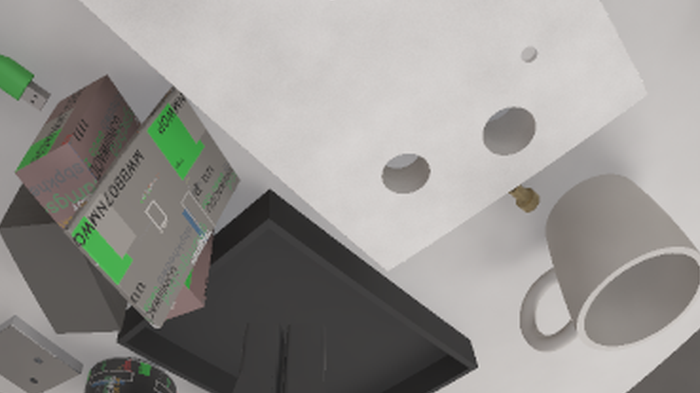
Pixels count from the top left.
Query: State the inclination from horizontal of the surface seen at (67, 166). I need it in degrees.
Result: 0
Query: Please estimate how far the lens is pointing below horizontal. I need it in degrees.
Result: 52
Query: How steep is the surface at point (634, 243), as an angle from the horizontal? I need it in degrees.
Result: 89
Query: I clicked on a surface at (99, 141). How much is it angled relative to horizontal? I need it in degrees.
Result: 90
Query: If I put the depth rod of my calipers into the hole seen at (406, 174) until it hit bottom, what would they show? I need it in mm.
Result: 21
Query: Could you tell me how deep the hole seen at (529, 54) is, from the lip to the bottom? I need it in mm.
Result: 3
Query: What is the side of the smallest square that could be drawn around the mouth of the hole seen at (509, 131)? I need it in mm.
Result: 26
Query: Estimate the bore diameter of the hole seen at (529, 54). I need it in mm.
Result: 8
